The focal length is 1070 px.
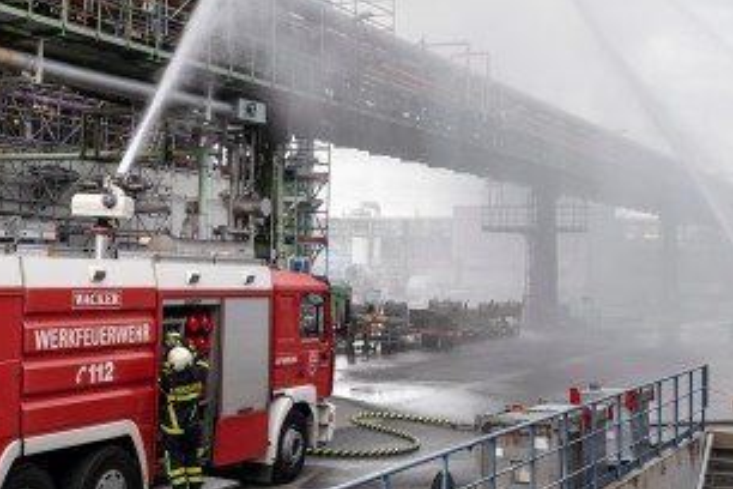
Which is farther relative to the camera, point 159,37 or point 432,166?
point 432,166

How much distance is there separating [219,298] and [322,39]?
618 inches

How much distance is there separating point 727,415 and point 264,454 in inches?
533

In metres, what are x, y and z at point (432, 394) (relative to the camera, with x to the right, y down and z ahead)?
(1.49, 3.41, 24.86)

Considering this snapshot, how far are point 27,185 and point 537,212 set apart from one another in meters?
37.7

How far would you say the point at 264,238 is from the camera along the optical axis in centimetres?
2708

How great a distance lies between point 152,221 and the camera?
24640 mm

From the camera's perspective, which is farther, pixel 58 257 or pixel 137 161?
pixel 137 161

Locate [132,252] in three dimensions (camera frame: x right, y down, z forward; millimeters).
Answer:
(-2515, 86, 11457)

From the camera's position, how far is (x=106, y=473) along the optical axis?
10.2 meters

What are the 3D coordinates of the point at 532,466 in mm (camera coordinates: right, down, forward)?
(1443, 1918, 9522)

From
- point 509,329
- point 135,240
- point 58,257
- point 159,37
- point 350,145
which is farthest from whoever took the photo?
point 509,329

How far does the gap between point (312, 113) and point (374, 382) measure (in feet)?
22.8

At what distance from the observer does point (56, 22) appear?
17.6m

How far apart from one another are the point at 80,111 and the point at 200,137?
2785 millimetres

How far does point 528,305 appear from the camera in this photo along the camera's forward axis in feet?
185

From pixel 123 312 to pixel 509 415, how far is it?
462 cm

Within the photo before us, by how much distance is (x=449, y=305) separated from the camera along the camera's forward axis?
153 ft

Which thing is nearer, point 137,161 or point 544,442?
point 544,442

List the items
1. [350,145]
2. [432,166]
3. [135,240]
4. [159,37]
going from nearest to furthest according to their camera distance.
[135,240] < [159,37] < [350,145] < [432,166]

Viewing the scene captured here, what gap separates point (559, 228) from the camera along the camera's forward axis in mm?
57932

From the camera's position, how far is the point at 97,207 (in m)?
10.9

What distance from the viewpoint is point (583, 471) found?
1092 centimetres
